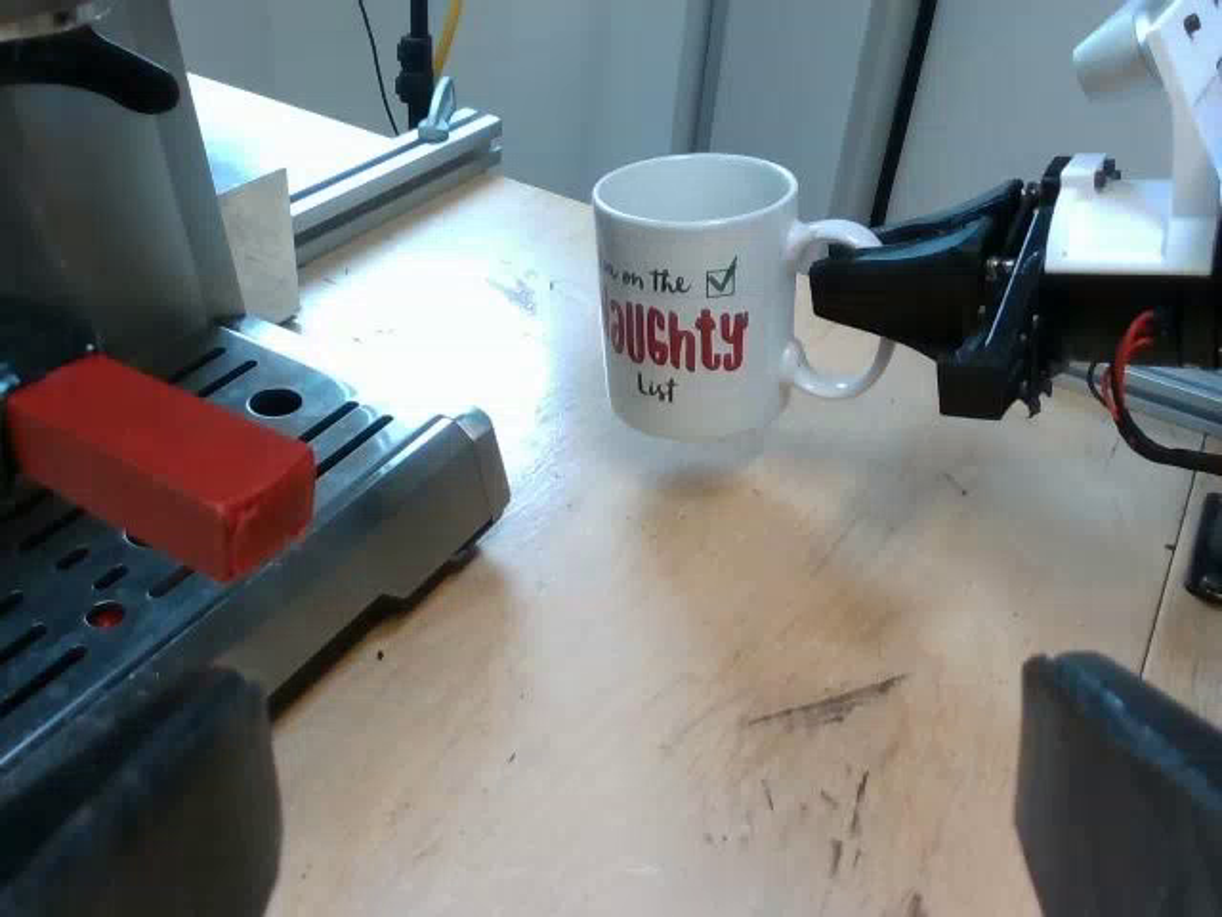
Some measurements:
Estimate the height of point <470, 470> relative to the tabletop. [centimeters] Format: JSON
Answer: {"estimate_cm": 4.2}
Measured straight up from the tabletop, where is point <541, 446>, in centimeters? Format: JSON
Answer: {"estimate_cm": 0.0}
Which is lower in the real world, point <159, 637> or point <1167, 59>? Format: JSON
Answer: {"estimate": "point <159, 637>"}
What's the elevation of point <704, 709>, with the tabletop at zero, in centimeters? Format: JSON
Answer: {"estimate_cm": 0.0}
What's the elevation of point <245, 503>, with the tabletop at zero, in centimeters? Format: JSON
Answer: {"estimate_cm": 19.3}
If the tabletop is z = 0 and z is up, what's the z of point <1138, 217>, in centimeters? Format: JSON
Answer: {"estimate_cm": 15.9}
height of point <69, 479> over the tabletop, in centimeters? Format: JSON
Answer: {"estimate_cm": 18.5}
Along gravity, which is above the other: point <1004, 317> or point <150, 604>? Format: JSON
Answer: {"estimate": "point <1004, 317>"}
